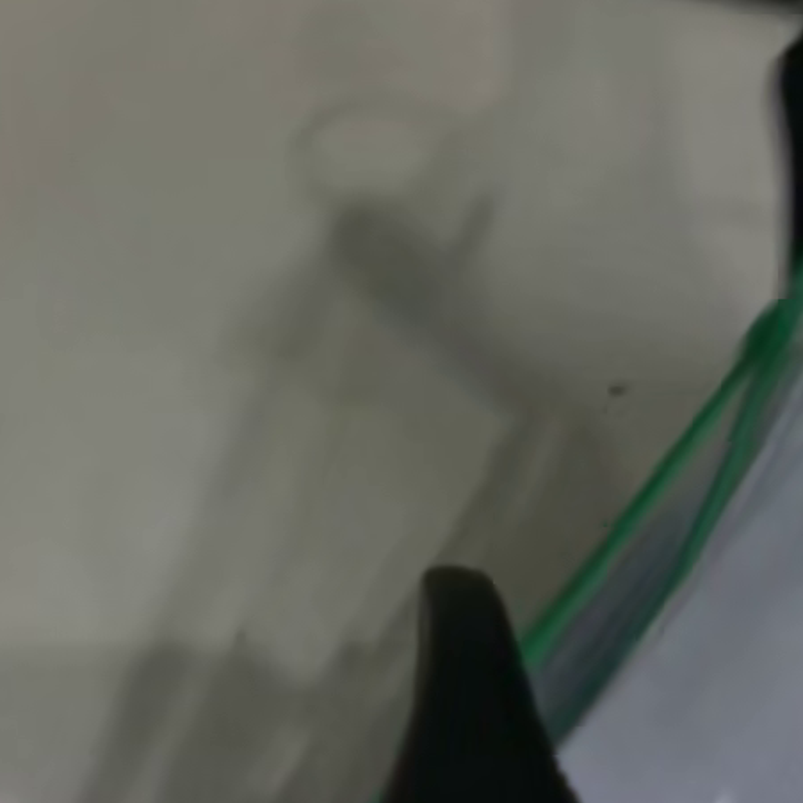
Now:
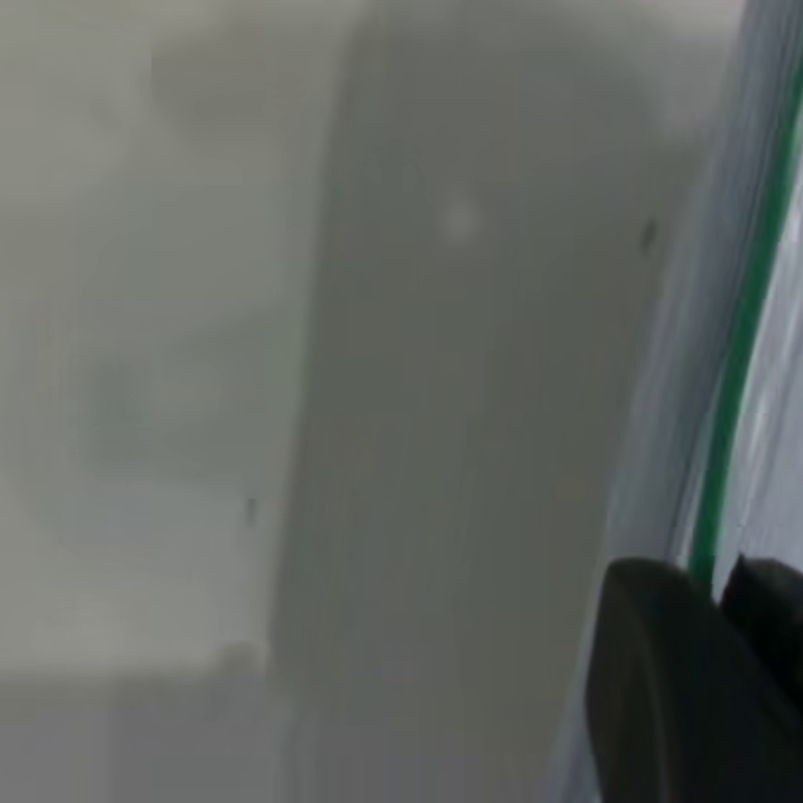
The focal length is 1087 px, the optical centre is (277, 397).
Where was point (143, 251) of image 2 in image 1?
[172, 406]
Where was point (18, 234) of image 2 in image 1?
[70, 390]
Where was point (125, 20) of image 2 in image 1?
[169, 204]
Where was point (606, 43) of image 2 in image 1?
[595, 215]
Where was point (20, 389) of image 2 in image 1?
[65, 522]
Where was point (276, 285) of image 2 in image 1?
[283, 436]
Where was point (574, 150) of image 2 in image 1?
[557, 314]
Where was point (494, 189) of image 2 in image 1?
[481, 350]
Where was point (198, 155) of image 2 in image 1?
[223, 322]
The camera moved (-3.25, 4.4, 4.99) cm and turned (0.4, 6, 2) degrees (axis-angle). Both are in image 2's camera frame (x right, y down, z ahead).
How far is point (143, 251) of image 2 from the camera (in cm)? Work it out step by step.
In image 1: (172, 406)
Lens distortion: small
With the camera's turn undone = (172, 406) rotated by (-0.4, -6, -2) degrees = (56, 420)
Parallax in y = 420 − 251 = 169 px
Pixels from centre = 420 − 397 = 23 px
Depth = (focal length × move down − pixels from centre × move ahead) / parallax = (1087 × 4.4 − 23 × 4.99) / 169 = (4782.8 − 114.77) / 169 = 4668.03 / 169 = 27.6 cm
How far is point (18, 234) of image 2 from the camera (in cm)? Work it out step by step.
In image 1: (70, 390)
Lens distortion: small
With the camera's turn undone = (70, 390) rotated by (-0.4, -6, -2) degrees = (-51, 407)
Parallax in y = 407 − 234 = 173 px
Pixels from centre = 407 − 397 = 10 px
Depth = (focal length × move down − pixels from centre × move ahead) / parallax = (1087 × 4.4 − 10 × 4.99) / 173 = (4782.8 − 49.9) / 173 = 4732.9 / 173 = 27.4 cm
